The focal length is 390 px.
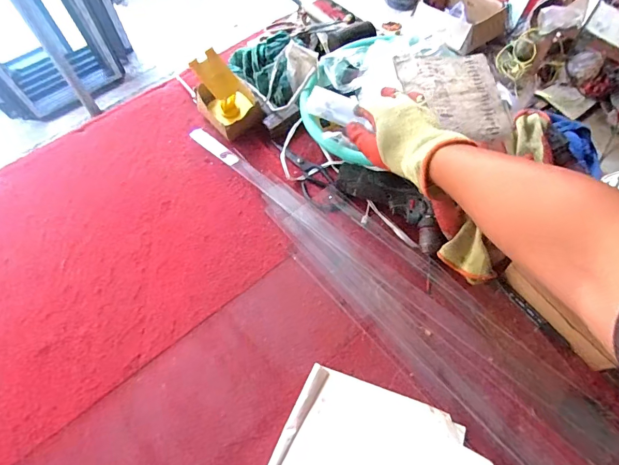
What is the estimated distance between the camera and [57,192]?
2.563ft

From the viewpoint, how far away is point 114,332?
63.1cm

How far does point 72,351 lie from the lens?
621 mm

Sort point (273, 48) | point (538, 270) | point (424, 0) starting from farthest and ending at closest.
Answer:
point (424, 0)
point (273, 48)
point (538, 270)

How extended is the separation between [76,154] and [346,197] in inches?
22.37

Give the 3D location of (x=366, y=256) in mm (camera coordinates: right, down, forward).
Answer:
(98, 41, 654)

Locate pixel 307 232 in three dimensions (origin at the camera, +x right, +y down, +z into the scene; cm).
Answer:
(-0.2, 0.0, 68.9)

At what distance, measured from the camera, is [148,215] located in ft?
2.41

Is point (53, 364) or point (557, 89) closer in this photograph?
point (53, 364)

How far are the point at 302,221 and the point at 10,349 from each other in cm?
51.4

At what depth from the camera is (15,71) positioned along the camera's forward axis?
204.0cm

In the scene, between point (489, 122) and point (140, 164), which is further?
point (140, 164)

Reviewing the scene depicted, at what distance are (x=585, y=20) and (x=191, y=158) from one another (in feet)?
6.16

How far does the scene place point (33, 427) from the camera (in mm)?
575

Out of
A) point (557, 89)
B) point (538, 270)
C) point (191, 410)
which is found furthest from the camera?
point (557, 89)

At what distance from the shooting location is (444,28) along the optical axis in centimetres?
221.6

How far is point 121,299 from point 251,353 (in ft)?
0.80

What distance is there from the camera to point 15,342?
0.64m

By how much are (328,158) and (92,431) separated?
589mm

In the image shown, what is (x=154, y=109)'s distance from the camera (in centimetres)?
87.8

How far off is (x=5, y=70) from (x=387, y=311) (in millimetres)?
2383

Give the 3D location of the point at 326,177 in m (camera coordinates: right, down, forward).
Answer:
(0.033, -0.107, 0.748)

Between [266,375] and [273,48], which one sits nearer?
[266,375]
